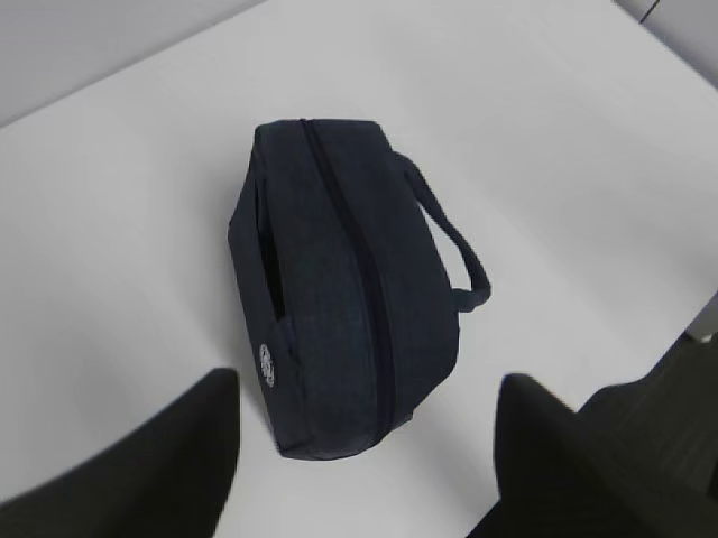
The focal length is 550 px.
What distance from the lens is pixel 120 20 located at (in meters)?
0.579

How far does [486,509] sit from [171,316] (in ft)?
1.017

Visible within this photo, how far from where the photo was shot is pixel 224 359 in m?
0.473

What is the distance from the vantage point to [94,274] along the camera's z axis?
1.598ft

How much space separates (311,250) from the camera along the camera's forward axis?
0.318 meters

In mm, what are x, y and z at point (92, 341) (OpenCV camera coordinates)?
(-221, 75, 463)

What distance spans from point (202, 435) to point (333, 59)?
0.590m

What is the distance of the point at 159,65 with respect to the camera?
591 mm

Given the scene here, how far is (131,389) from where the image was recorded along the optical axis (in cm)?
45.1

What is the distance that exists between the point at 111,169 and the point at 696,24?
702 millimetres

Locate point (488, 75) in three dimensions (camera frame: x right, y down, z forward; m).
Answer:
(0.152, -0.206, 0.651)

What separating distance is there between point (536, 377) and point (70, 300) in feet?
1.364

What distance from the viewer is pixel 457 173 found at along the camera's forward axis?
58.7cm

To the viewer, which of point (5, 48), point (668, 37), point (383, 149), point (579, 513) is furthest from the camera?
point (668, 37)

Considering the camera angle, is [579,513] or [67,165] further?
[67,165]

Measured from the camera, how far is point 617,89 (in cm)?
67.0

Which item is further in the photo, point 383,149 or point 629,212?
point 629,212

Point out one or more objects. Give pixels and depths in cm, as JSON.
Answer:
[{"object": "lunch bag", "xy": [337, 291], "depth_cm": 31.3}]
